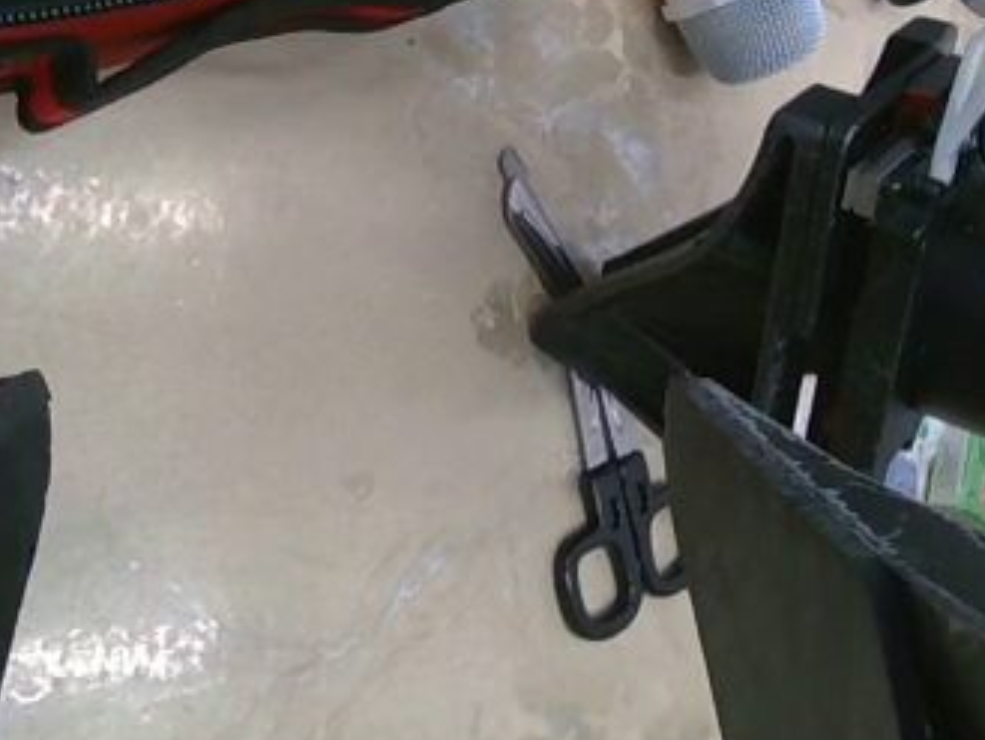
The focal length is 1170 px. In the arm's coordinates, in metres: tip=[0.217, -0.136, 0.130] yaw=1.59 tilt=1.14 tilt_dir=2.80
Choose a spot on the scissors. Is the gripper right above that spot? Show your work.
Scissors: at (621, 495)
Going straight down, the gripper lands at: (12, 402)
Gap right in the picture: about 0.185 m
Gap up in the picture: about -0.027 m
Picture right, in the arm's axes = (cos(yaw), sin(yaw)) = (cos(1.59), sin(1.59)) = (-0.019, 1.000)
Picture up, in the arm's axes = (-sin(yaw), cos(yaw)) = (-1.000, -0.019)
Move = gap right * picture right + gap up * picture up = 0.185 * (-0.019, 1.000) + (-0.027) * (-1.000, -0.019) = (0.023, 0.186) m
New position = tip + move = (0.217, -0.136) + (0.023, 0.186) = (0.240, 0.050) m
Length of the move = sqrt(0.023^2 + 0.186^2) = 0.187 m
Lined up (within 0.02 m)? 0.187 >= 0.02, so no
